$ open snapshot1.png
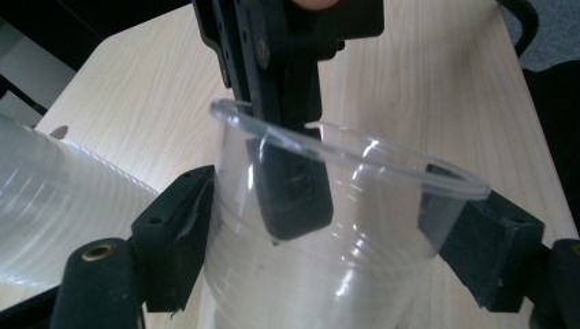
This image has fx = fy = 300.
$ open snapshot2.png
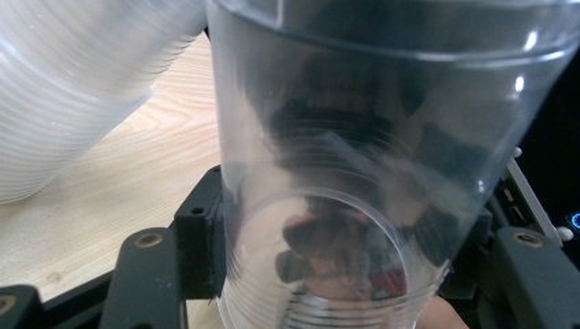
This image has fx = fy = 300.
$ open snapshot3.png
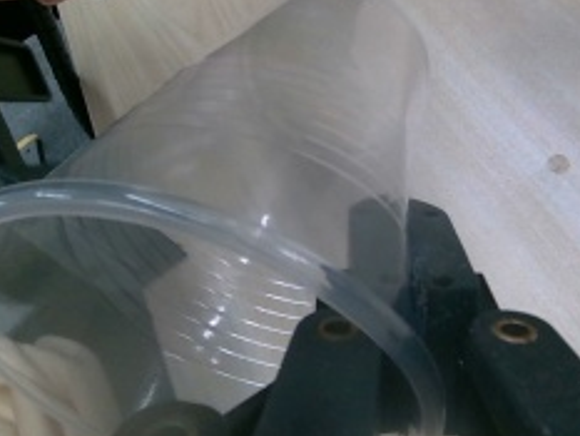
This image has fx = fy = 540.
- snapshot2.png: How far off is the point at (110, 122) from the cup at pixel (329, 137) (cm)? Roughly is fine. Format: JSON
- {"estimate_cm": 12}
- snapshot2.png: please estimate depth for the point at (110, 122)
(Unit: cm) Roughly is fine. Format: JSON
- {"estimate_cm": 14}
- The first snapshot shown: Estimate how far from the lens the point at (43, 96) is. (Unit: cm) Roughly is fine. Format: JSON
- {"estimate_cm": 147}
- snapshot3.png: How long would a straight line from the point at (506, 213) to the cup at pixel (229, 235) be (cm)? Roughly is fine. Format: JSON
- {"estimate_cm": 12}
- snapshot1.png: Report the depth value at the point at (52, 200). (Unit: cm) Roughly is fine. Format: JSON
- {"estimate_cm": 13}
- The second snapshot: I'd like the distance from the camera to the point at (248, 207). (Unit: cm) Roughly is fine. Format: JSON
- {"estimate_cm": 7}
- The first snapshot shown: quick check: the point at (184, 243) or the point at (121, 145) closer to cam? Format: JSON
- {"estimate": "point at (184, 243)"}
